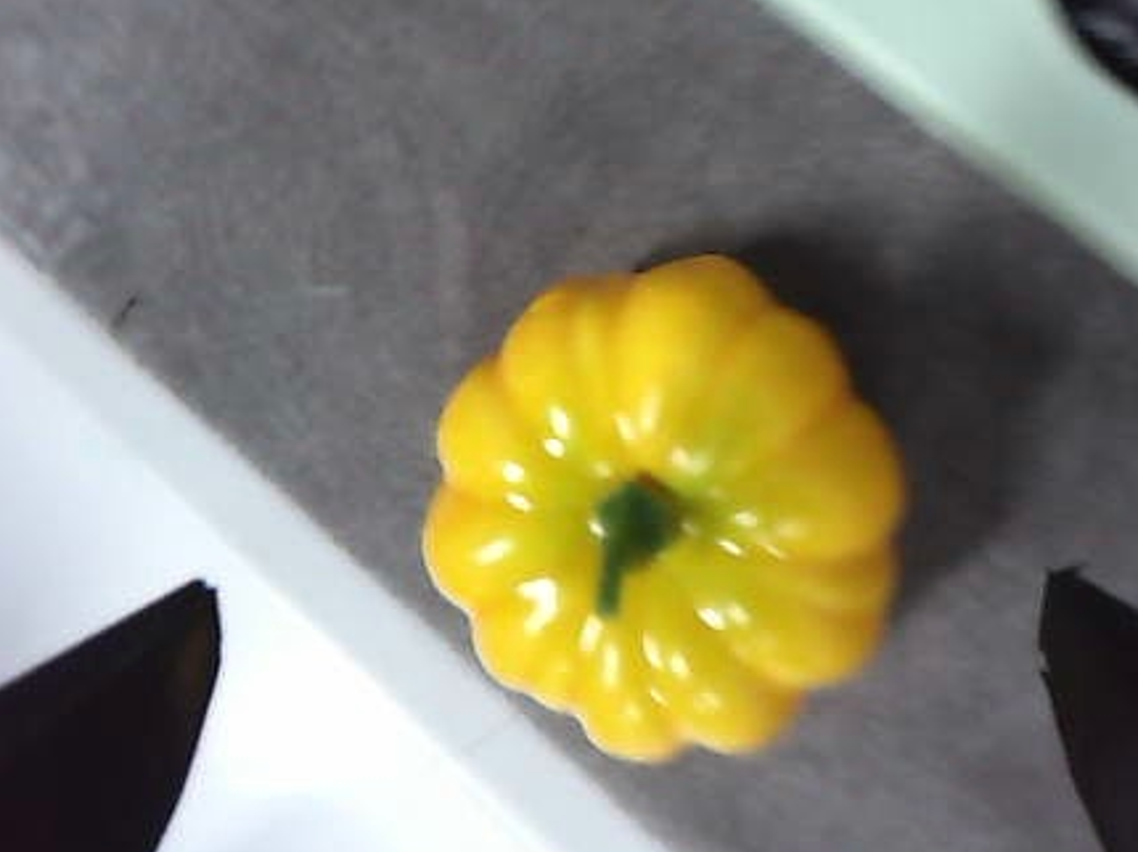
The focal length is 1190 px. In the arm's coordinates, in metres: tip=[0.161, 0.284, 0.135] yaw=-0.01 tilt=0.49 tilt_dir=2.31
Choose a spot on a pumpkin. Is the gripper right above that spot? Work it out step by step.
Pumpkin: pixel (662, 504)
Going straight down, the gripper lands at: (772, 518)
Error right in the image ≈ -0.017 m
Error up in the image ≈ 0.002 m
Image right, in the arm's axes = (cos(yaw), sin(yaw)) = (cos(-0.01), sin(-0.01)) = (1.000, -0.010)
Image up, in the arm's axes = (-sin(yaw), cos(yaw)) = (0.010, 1.000)
Move = error right × image right + error up × image up = -0.017 × (1.000, -0.010) + 0.002 × (0.010, 1.000) = (-0.017, 0.002) m
Goal = tip + move = (0.161, 0.284) + (-0.017, 0.002) = (0.144, 0.286) m
Length of the move = √((-0.017)² + 0.002²) = 0.017 m
Lined up (within 0.02 m)? 0.017 < 0.02, so yes
